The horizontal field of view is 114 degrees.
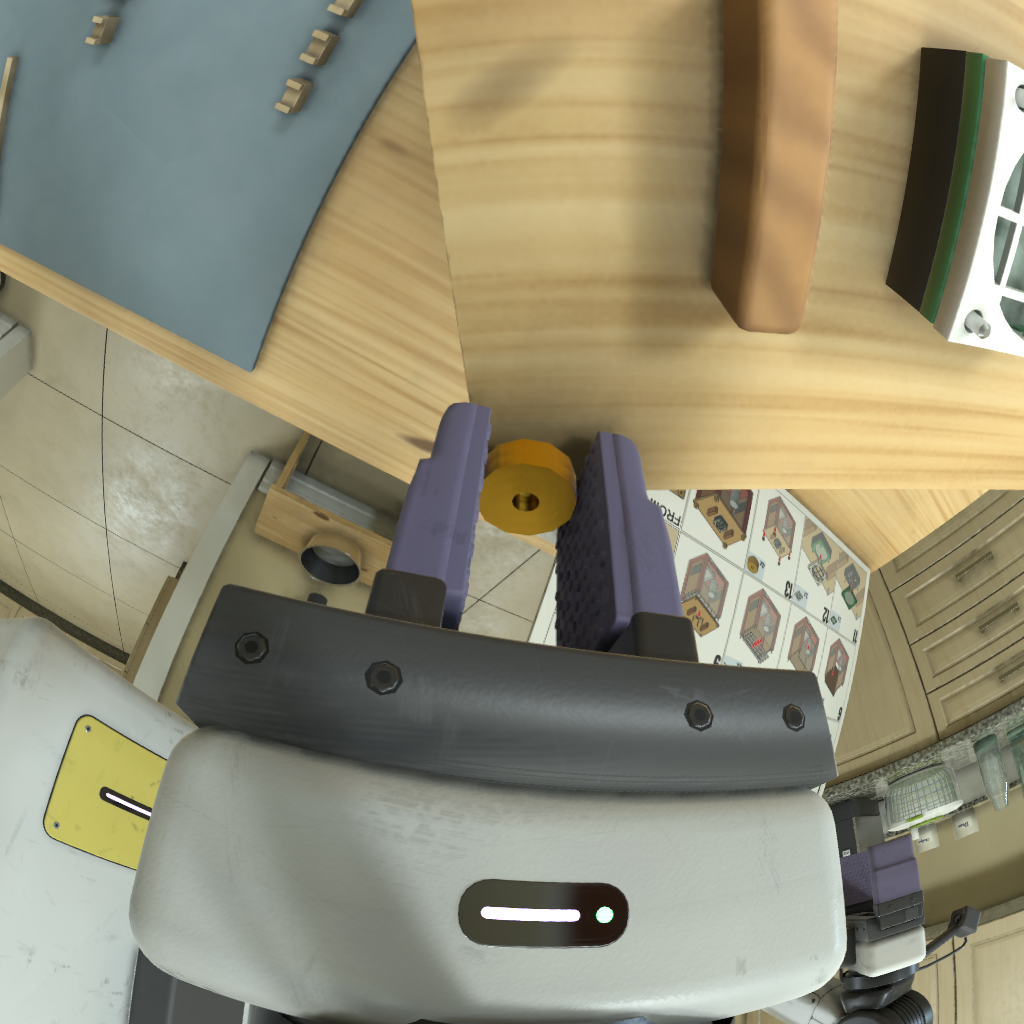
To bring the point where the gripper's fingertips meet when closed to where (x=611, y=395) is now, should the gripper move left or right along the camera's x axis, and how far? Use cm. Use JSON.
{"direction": "right", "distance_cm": 2.0}

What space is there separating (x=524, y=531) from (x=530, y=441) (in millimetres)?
25

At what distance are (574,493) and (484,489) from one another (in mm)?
22

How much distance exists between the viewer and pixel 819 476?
0.437ft

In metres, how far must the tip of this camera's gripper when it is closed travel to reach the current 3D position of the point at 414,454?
0.316

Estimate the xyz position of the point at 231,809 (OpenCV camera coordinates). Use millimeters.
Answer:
(-31, 33, 44)

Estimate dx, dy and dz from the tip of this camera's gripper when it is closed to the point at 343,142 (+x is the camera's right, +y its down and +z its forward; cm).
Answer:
(-10.5, -21.2, 11.0)

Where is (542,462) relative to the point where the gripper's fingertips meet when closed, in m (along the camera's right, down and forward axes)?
(0.003, -0.002, -0.013)

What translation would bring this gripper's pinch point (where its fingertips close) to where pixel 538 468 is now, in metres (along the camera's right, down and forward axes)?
(0.002, -0.001, -0.014)

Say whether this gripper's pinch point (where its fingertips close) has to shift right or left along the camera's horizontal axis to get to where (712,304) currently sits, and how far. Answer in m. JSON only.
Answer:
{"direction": "right", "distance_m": 0.040}

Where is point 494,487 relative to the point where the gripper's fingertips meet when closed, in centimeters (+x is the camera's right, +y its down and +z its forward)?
(-0.8, 0.3, -0.8)

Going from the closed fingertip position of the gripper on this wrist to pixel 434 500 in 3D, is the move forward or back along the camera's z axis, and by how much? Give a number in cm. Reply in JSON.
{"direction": "back", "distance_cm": 4.0}

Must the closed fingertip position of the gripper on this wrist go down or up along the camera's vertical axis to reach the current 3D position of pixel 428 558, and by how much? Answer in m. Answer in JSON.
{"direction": "down", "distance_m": 0.017}

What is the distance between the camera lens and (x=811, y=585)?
0.433 meters

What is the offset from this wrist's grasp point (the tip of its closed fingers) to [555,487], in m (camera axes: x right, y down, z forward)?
(0.006, 0.003, -0.010)

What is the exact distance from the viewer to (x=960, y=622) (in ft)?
3.525

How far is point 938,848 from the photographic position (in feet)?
4.003

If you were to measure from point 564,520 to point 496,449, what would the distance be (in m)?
0.025

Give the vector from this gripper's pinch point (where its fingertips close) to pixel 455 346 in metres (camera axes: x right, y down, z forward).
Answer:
(-0.045, -0.110, 0.224)

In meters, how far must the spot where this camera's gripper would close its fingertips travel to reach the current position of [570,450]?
0.013
